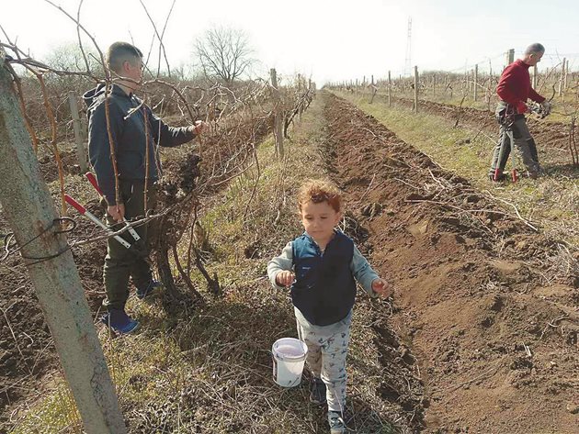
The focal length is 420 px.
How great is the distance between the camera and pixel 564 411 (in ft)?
7.75

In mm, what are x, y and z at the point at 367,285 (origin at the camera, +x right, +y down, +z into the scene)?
(406, 360, 2168)

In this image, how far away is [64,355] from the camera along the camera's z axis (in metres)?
1.55

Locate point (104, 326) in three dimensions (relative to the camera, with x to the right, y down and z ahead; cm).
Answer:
(-148, 88, 333)

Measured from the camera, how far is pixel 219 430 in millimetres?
2211

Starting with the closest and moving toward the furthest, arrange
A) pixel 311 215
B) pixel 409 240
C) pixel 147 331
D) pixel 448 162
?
1. pixel 311 215
2. pixel 147 331
3. pixel 409 240
4. pixel 448 162

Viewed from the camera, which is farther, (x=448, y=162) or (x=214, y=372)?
(x=448, y=162)

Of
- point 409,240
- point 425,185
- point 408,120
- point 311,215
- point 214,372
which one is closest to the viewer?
point 311,215

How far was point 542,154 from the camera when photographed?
7445mm

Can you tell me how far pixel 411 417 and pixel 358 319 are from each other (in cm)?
88

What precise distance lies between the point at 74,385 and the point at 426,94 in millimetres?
28184

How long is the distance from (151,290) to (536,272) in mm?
3404

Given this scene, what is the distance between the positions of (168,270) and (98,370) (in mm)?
1621

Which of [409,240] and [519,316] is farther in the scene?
[409,240]

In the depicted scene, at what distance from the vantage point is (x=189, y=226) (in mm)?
4773

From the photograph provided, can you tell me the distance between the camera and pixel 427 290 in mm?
3883

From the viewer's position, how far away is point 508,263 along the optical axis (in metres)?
3.91

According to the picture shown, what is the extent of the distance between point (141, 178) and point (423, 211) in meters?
3.50

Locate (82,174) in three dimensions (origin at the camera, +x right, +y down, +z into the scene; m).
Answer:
(-4.42, -0.90, 8.85)

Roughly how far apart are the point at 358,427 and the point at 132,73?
8.88ft

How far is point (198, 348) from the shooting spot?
2.71m

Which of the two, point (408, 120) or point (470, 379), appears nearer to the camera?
point (470, 379)

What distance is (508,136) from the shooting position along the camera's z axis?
6137 mm
